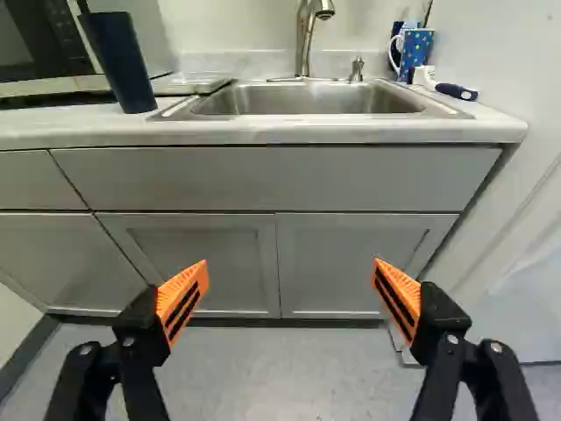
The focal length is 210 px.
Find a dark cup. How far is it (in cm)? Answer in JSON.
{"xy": [110, 31], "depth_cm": 35.8}
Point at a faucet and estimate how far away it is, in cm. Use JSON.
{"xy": [322, 10], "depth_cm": 49.3}
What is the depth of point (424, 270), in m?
0.680
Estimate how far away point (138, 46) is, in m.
0.399
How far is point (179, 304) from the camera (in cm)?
13.6
